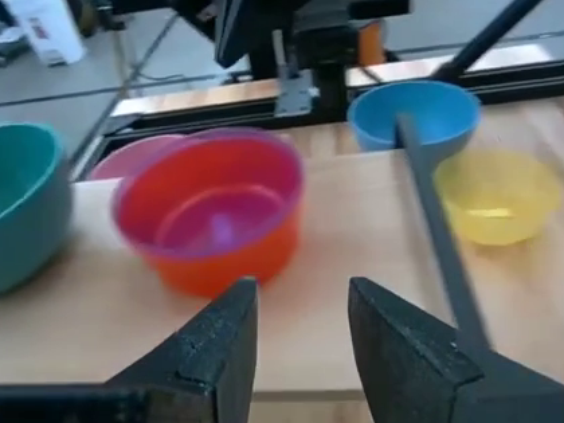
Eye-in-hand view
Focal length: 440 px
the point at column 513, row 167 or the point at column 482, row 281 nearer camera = The point at column 482, row 281.
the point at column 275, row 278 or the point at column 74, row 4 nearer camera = The point at column 275, row 278.
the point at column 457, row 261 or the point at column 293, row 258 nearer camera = The point at column 457, row 261.
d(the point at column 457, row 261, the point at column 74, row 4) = 4293 millimeters.
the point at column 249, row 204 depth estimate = 308 millimeters.
